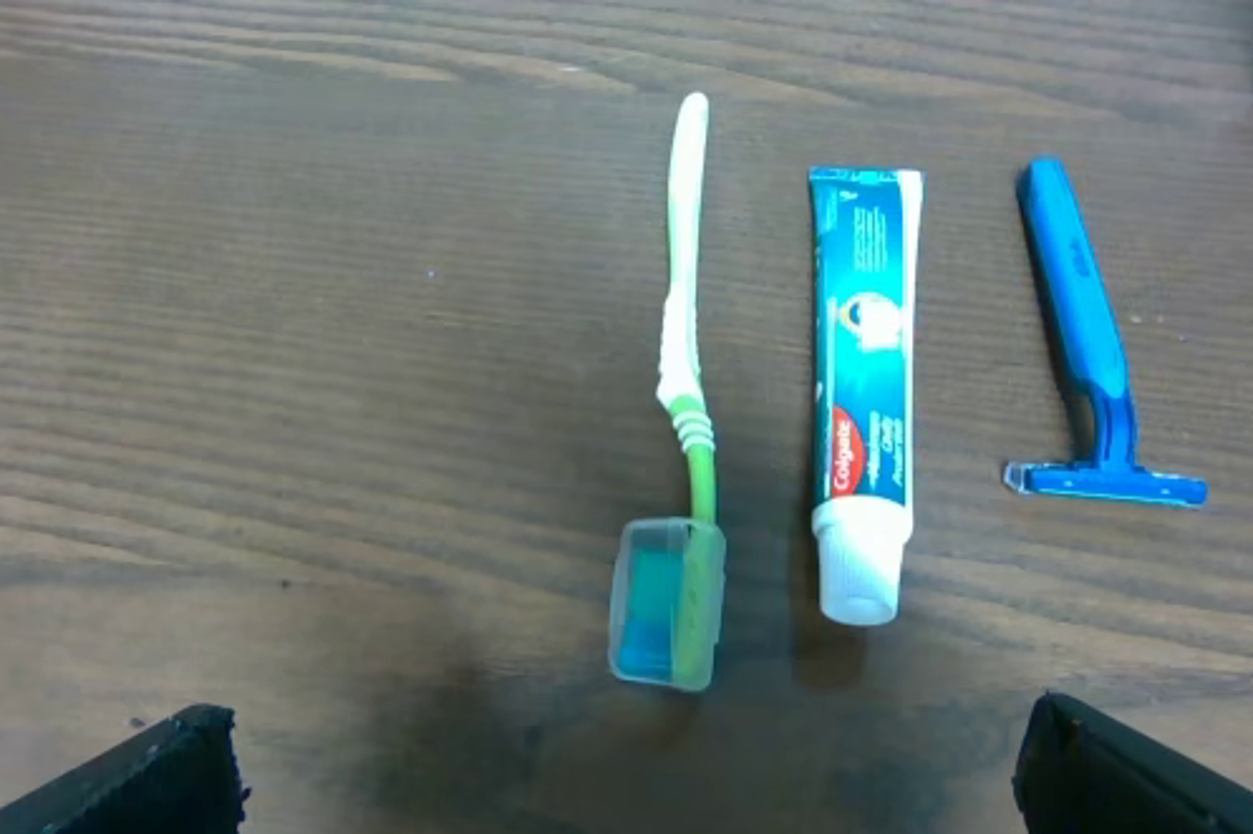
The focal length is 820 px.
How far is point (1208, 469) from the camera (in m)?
0.203
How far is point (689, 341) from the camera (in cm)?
22.1
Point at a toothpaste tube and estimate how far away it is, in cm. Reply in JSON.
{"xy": [866, 200], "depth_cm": 23.3}
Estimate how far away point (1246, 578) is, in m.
0.189
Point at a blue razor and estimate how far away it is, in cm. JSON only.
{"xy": [1105, 477], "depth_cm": 19.3}
